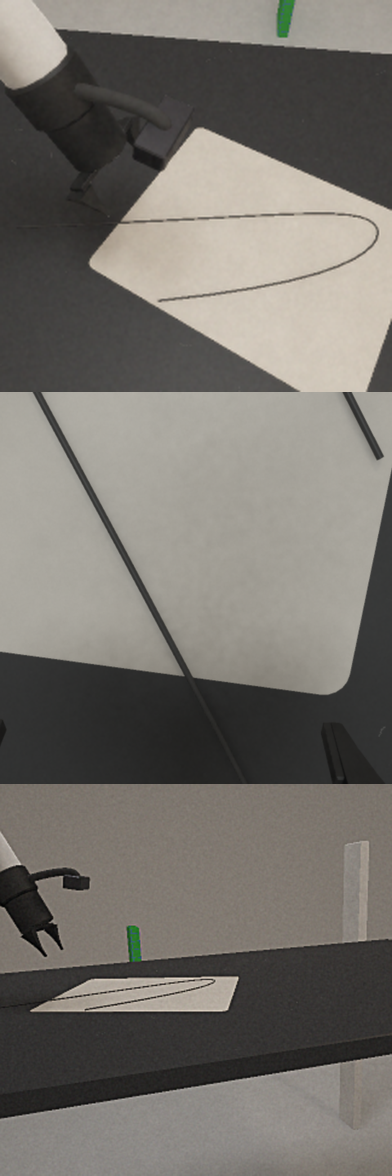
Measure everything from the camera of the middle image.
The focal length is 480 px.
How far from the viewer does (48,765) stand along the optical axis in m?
0.224

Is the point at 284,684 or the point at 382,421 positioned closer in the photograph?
the point at 382,421

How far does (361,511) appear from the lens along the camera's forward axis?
0.199 m

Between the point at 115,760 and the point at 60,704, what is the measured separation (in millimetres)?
37

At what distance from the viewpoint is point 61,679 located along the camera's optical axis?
216 millimetres

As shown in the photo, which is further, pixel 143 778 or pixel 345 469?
pixel 143 778

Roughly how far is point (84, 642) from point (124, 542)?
0.159 feet

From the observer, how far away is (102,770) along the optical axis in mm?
224

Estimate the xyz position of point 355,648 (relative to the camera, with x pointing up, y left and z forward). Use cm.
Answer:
(-2.7, -7.0, 21.0)

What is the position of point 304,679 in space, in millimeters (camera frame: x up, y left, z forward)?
(-40, -48, 213)

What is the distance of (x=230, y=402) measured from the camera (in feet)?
0.629

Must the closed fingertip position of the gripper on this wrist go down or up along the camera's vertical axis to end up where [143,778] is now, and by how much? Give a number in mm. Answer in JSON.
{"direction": "down", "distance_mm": 55}

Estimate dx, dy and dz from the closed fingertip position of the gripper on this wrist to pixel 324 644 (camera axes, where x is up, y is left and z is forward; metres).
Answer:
(0.010, -0.065, 0.090)

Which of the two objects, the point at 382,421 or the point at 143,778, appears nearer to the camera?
the point at 382,421

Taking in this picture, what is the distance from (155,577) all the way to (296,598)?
0.202ft

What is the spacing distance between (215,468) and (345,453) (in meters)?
0.053

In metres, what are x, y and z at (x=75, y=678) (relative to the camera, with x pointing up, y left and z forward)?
(-0.041, 0.054, 0.216)

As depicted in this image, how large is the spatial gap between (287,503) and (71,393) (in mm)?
98

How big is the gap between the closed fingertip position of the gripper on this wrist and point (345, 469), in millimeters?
132

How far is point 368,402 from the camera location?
0.626 feet

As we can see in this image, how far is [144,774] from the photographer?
0.224m

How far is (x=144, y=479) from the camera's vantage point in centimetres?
19.8

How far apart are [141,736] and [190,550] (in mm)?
90

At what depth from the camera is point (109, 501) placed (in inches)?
7.88
